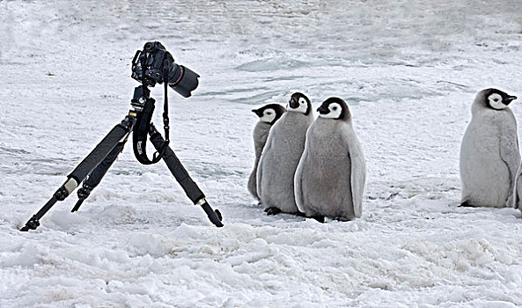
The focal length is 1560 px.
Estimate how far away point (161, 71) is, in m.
6.594
